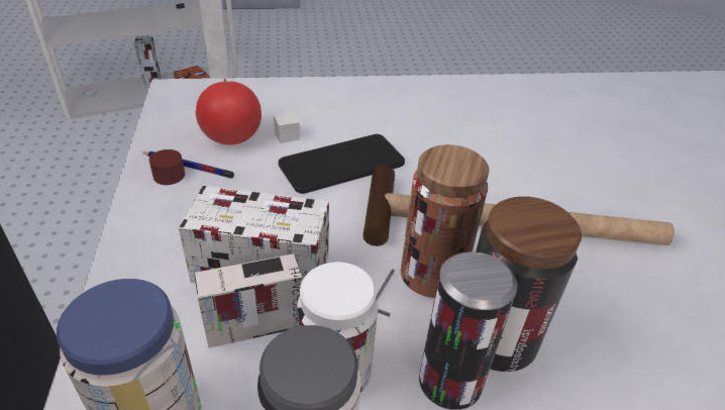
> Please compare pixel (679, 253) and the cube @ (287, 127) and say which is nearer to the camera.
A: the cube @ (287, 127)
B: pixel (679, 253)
B
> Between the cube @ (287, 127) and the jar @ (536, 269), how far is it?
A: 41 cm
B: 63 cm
A
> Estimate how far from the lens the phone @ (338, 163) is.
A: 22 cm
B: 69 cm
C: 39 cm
B
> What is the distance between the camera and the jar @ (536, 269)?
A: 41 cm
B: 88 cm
A
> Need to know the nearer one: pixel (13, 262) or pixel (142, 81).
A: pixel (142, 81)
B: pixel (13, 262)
B
